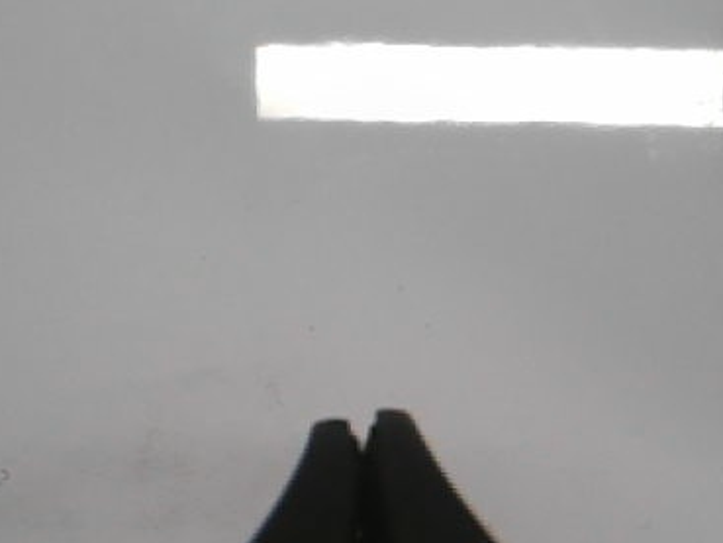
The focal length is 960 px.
Measured from the camera, pixel [294, 451] is 257 millimetres away.
Straight-line distance, pixel [34, 24] to pixel [95, 32]: 20 millimetres.
distance from pixel [294, 451] to pixel [531, 236] is roughly 89 millimetres
The estimated depth of pixel [531, 291] from the camera is 267 millimetres.
Looking through the camera, pixel [371, 279] is about 270 millimetres away.
From the look of it, pixel [95, 32] is 300 millimetres from the camera.
The range from the camera to pixel [34, 24] is 302 millimetres.
